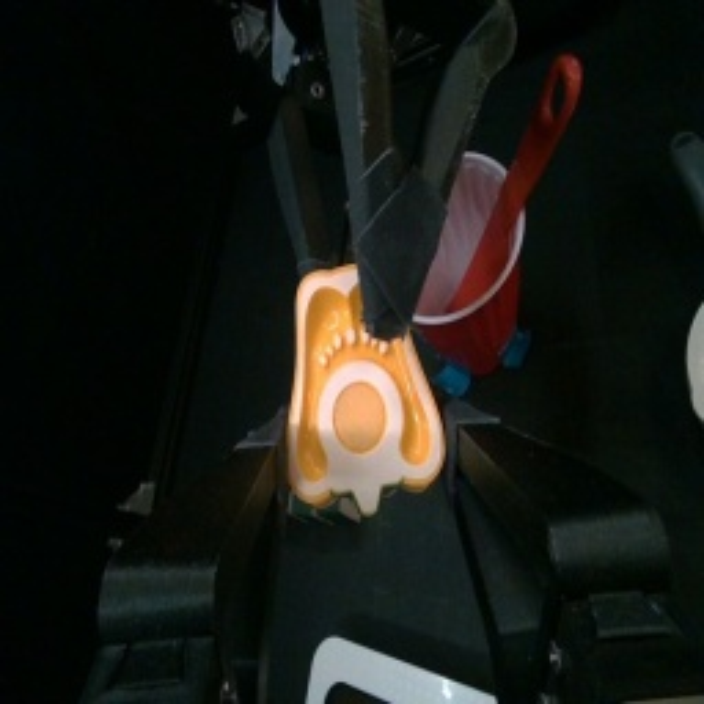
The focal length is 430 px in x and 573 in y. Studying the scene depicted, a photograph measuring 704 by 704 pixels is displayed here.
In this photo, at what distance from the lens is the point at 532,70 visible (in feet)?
1.192

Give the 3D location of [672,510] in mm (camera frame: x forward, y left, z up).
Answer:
(242, -181, -66)

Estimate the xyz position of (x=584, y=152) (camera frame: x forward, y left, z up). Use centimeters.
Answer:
(32.7, -17.7, 11.6)

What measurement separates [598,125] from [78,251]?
441 mm

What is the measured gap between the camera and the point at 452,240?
0.285 m

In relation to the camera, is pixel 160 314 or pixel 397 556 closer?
pixel 397 556

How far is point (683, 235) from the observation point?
0.279m

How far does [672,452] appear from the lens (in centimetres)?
24.9

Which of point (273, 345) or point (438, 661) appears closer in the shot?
point (438, 661)

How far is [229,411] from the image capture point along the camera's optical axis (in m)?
0.409

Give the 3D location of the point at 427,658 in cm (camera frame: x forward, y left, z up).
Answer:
(28.5, -4.9, -15.2)

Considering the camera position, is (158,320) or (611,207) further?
(158,320)

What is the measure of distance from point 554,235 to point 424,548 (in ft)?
0.649

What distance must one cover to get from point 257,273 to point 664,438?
0.357m

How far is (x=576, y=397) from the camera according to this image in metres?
0.281

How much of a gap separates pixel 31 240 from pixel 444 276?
333 mm

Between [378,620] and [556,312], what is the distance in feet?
0.682

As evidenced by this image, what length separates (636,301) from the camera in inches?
11.07

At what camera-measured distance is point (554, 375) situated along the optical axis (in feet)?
0.956

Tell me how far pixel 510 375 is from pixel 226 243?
0.323m

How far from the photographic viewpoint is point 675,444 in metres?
0.250
